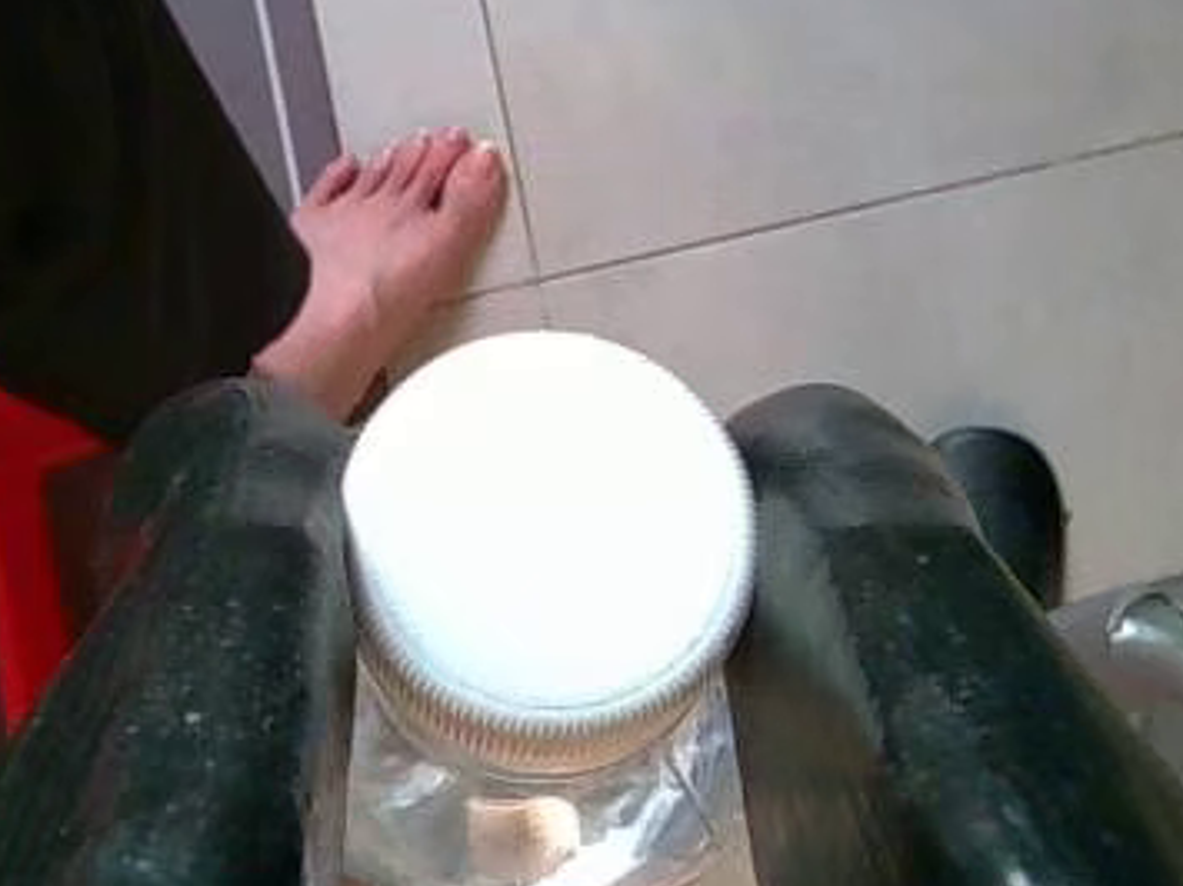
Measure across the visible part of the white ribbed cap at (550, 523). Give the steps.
Actual span: about 3.0 cm
Opposite edges: (529, 336), (578, 769)
Span in the image = sqrt((578 - 529)^2 + (769 - 336)^2) = 436 px
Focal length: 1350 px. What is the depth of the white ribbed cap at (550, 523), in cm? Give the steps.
Distance from the camera = focal length * actual span / span in the image = 1350 * 3.0 / 436 = 9.3 cm
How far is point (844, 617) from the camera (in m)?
0.069
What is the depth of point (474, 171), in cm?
66.9
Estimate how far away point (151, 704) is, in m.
0.061
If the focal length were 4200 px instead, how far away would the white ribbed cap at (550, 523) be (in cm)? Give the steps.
Distance from the camera = focal length * actual span / span in the image = 4200 * 3.0 / 436 = 28.9 cm
